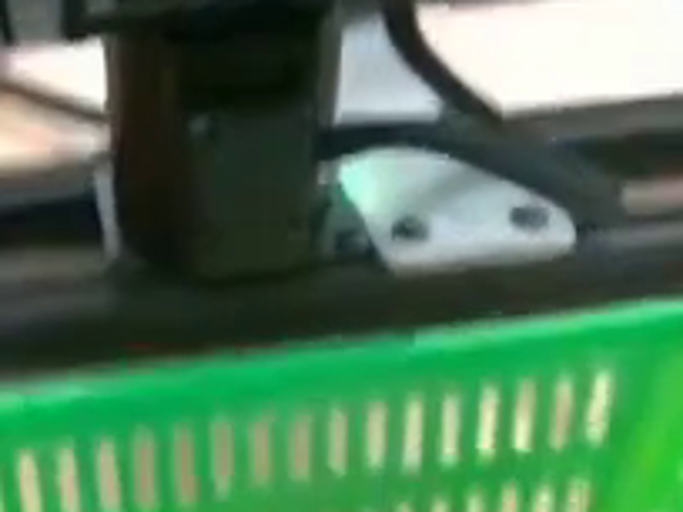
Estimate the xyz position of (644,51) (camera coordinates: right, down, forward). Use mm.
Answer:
(99, -68, 418)

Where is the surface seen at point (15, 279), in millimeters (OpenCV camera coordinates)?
(-81, 5, 262)

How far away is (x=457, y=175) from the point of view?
301 mm

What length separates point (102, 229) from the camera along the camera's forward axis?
11.26 inches

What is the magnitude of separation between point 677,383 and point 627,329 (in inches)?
0.55

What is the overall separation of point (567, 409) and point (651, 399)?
0.048ft

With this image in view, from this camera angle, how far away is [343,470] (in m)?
0.203

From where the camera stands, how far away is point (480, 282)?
0.281 m

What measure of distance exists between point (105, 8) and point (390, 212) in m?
0.097

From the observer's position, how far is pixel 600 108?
1.135 ft

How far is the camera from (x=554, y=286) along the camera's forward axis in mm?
288

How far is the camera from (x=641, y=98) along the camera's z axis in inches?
13.88

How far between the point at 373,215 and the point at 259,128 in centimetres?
5.1

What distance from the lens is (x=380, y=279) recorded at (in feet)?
0.895

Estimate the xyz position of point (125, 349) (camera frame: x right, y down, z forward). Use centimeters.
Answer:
(-5.3, 2.2, 26.2)

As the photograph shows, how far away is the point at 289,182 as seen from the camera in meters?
0.258
